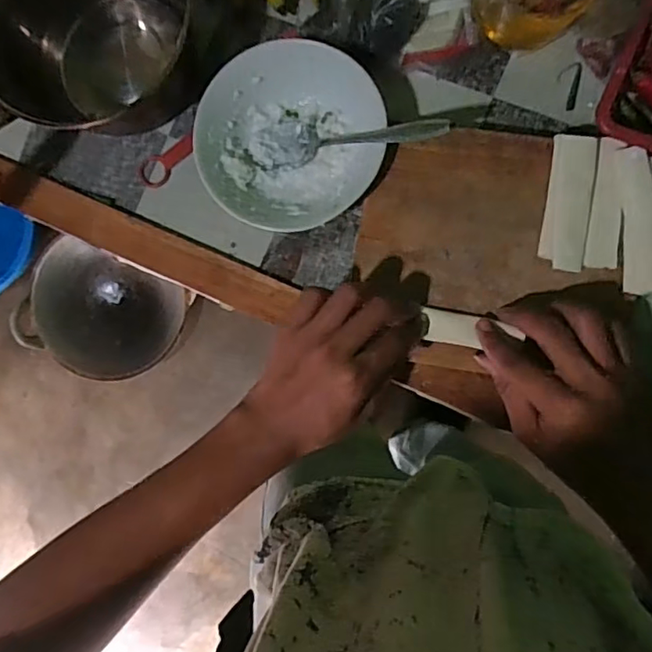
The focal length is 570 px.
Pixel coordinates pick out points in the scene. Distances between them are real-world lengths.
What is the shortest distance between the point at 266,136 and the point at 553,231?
9.79 inches

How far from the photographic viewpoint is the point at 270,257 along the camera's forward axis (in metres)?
0.502

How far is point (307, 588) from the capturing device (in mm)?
378

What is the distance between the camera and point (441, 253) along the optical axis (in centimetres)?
44.9

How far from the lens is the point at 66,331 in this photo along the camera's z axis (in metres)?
1.346

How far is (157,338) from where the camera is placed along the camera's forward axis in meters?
1.363

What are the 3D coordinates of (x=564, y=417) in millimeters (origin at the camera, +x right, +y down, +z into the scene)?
(156, 60, 370)

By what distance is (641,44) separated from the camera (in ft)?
1.367

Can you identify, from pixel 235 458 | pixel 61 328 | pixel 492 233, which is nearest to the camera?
pixel 235 458

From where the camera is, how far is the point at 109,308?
1.359m

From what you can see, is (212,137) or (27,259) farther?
(27,259)

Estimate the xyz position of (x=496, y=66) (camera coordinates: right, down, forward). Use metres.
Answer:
(0.145, -0.222, 0.484)

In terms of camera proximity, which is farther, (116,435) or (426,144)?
(116,435)

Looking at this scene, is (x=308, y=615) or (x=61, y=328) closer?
(x=308, y=615)

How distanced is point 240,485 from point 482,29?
0.407 metres

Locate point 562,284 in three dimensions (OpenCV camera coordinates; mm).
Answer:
(181, -32, 434)

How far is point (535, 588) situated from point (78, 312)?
1.231m

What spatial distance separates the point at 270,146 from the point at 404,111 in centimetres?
12.0

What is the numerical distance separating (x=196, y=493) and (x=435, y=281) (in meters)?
0.239

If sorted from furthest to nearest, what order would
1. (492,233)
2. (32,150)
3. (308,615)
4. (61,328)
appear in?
(61,328), (32,150), (492,233), (308,615)

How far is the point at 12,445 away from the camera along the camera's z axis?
1444 millimetres

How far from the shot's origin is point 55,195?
0.519 m

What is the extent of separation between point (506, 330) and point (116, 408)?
1.171m
